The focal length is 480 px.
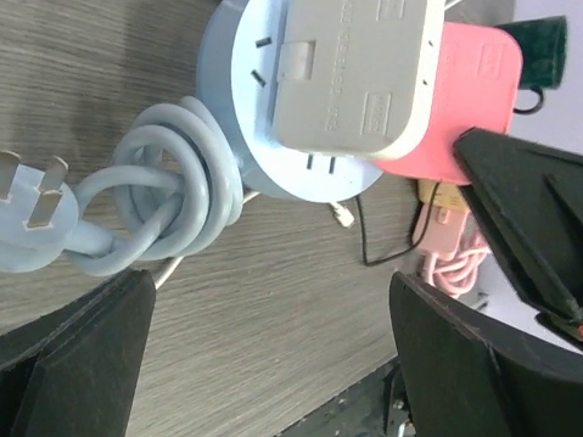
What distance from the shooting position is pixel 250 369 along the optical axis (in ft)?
0.995

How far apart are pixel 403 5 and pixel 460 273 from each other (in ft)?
1.358

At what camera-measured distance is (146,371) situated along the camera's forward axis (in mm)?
235

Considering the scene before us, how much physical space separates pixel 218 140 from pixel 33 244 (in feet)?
0.221

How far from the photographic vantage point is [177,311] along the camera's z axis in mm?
246

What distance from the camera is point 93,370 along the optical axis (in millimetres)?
101

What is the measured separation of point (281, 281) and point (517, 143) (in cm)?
17.8

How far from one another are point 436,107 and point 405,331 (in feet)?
0.344

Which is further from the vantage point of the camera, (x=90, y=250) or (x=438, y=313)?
(x=90, y=250)

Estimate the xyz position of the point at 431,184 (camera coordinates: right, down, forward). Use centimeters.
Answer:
(13.4, -3.3, 46.1)

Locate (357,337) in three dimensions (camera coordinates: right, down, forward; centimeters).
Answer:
(5.8, 10.6, 42.5)

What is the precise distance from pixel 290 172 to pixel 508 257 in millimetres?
108

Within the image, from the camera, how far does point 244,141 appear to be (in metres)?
0.172

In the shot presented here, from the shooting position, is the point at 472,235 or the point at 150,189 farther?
the point at 472,235

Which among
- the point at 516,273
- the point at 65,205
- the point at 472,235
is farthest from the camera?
the point at 472,235

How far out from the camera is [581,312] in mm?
175

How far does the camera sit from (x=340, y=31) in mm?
163

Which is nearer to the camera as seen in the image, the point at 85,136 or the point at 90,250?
the point at 90,250

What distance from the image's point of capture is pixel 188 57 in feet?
0.758

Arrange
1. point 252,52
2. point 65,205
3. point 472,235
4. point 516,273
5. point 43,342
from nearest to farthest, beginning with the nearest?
point 43,342 → point 65,205 → point 252,52 → point 516,273 → point 472,235

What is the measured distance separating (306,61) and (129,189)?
0.079 metres

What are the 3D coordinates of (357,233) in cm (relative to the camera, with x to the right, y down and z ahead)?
(5.5, 1.2, 40.0)

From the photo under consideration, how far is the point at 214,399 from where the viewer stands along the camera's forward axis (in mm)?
279
